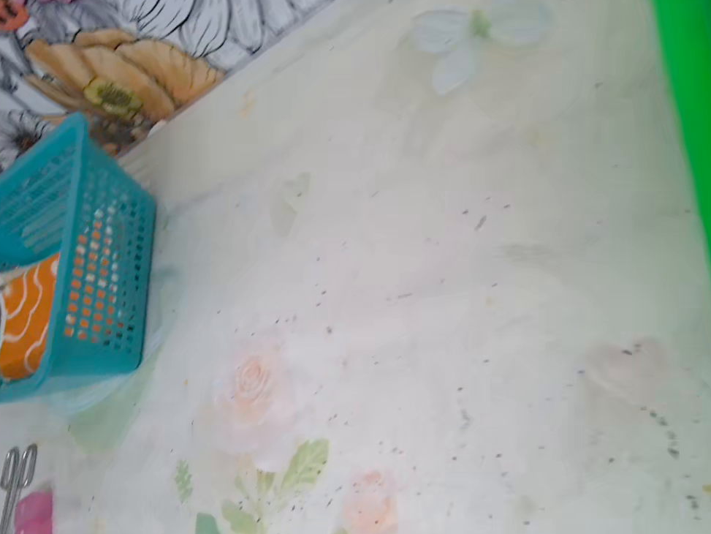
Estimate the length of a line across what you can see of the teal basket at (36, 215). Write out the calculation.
Physical size: about 26.1 cm
Opposite edges: (23, 399), (73, 116)
Size in pixels = sqrt((73 - 23)^2 + (399 - 116)^2) = 287 px
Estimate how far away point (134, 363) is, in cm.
50.8
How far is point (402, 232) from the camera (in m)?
0.356
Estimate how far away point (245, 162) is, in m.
0.485
